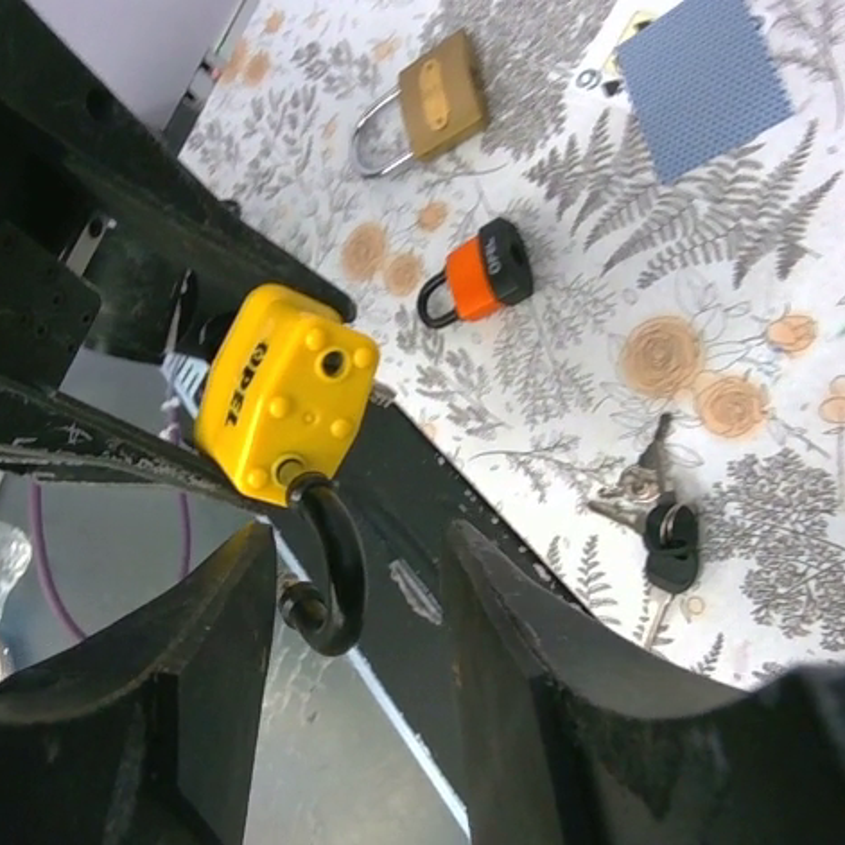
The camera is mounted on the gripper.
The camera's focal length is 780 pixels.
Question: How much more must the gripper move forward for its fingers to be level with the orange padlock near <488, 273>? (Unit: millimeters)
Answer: Approx. 251 millimeters.

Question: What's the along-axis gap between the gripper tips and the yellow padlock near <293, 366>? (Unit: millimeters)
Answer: Approx. 42 millimeters.

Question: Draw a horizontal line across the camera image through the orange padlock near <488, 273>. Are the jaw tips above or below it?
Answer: Below.

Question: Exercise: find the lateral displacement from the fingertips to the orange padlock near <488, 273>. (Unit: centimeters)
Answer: Right 6.8 centimeters.

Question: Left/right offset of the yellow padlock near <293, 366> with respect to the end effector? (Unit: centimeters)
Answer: Left 1.4 centimeters.

